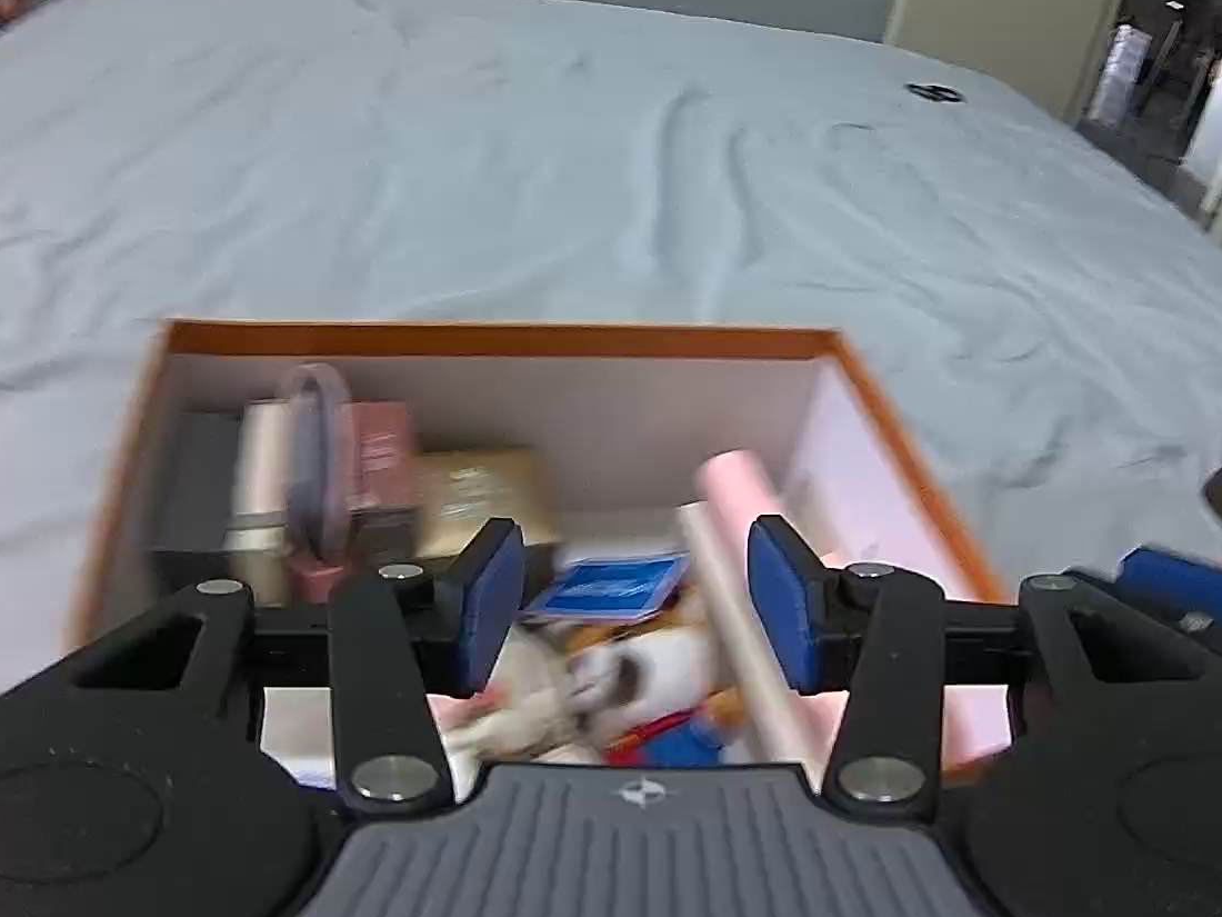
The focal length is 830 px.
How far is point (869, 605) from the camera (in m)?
0.10
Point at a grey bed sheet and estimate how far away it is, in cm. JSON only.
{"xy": [524, 151], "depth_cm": 71.7}
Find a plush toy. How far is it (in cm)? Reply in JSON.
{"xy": [637, 681], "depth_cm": 26.4}
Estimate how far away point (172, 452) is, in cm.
28.3
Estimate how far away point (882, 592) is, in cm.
10.0
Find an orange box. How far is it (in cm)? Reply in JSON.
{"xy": [503, 338], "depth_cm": 32.3}
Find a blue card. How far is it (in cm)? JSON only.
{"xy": [621, 585], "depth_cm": 31.5}
